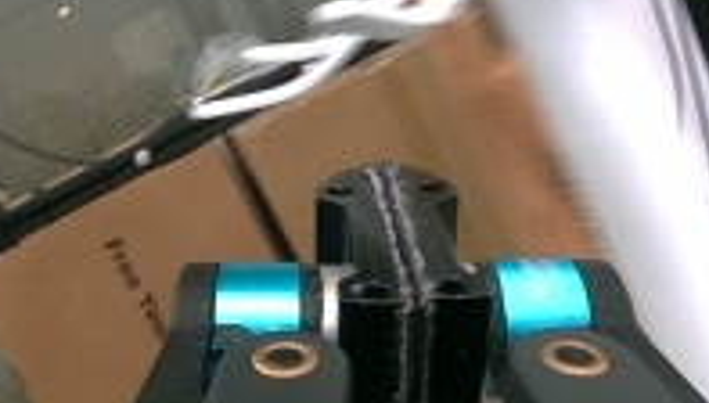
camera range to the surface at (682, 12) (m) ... 1.25
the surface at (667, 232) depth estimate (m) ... 0.13
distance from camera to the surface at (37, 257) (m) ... 1.61
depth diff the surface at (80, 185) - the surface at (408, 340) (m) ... 0.88
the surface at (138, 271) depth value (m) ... 1.67
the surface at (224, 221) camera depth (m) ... 1.73
